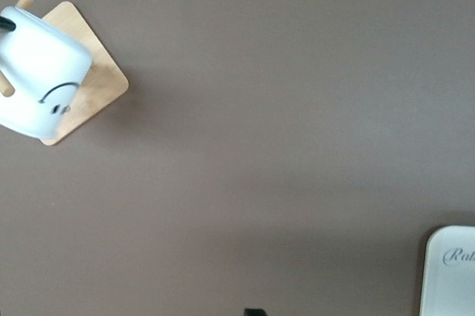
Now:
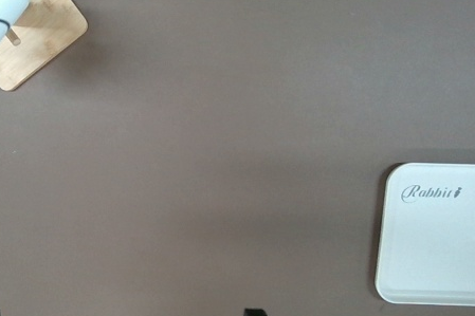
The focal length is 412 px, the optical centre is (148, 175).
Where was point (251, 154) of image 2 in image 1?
[287, 213]
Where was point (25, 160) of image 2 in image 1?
[63, 212]
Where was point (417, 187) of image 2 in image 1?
[459, 250]
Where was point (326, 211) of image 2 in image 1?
[364, 272]
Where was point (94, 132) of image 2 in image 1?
[132, 187]
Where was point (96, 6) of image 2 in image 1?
[138, 67]
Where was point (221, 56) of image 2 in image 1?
[259, 116]
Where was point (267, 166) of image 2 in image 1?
[303, 225]
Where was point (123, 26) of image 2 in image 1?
[163, 86]
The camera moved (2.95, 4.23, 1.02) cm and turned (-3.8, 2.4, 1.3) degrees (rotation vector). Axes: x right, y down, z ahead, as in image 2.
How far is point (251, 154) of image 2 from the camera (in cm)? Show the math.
Same point in image 1: (287, 213)
Lens distortion: small
Corrected for the turn = (287, 213) rotated by (3.8, -2.4, -1.3) degrees = (268, 182)
Parallax in y = 182 − 154 = 28 px
Pixels from centre = 182 − 175 = 7 px
Depth = (focal length × move down − pixels from centre × move ahead) ÷ parallax = (412 × 4.23 − 7 × 1.02) ÷ 28 = (1742.76 − 7.14) ÷ 28 = 1735.62 ÷ 28 = 62.0 cm
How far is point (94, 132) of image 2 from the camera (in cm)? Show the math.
Same point in image 1: (132, 187)
Lens distortion: small
Corrected for the turn = (132, 187) rotated by (3.8, -2.4, -1.3) degrees = (115, 160)
Parallax in y = 160 − 132 = 28 px
Pixels from centre = 160 − 175 = -15 px
Depth = (focal length × move down − pixels from centre × move ahead) ÷ parallax = (412 × 4.23 − (-15) × 1.02) ÷ 28 = (1742.76 − (-15.3)) ÷ 28 = 1758.06 ÷ 28 = 62.8 cm
